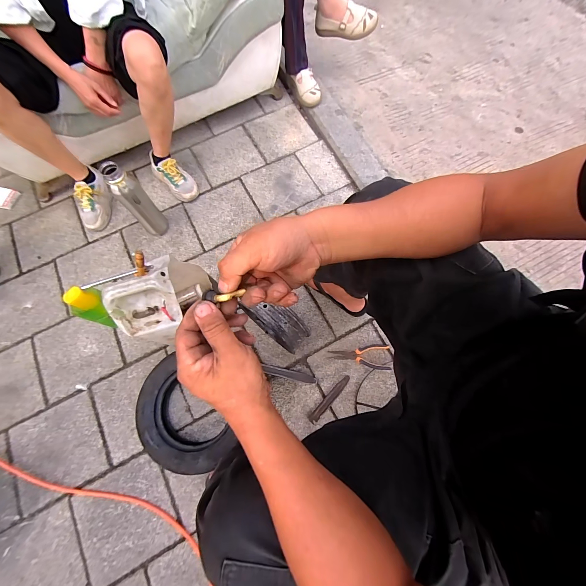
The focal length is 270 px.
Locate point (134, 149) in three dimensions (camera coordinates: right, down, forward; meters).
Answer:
(-0.608, -0.550, 1.020)

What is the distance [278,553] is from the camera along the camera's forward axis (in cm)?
27.9

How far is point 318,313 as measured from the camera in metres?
0.894

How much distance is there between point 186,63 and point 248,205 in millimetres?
472

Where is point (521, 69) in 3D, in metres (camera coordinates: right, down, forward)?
(1.067, -1.043, 1.242)

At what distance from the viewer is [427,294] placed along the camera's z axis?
1.325 feet

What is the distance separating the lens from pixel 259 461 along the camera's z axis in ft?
0.879

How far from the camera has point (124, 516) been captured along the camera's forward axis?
699mm

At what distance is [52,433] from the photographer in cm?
76.1

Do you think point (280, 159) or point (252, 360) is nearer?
point (252, 360)

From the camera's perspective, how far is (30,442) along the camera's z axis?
0.752 metres

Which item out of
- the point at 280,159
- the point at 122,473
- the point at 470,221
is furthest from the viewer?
the point at 280,159

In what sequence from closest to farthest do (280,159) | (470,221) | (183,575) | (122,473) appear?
(470,221) < (183,575) < (122,473) < (280,159)

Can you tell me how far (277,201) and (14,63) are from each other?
74.4 centimetres

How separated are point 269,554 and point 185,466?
502 millimetres

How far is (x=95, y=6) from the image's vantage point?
649 mm

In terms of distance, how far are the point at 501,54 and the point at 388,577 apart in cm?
194.3

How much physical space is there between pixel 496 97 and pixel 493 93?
0.020m

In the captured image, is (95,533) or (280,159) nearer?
(95,533)

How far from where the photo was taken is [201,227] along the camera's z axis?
0.990 metres

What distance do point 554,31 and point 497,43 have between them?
31.7 centimetres

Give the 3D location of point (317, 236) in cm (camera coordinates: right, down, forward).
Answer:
(2.8, -6.5, 30.5)
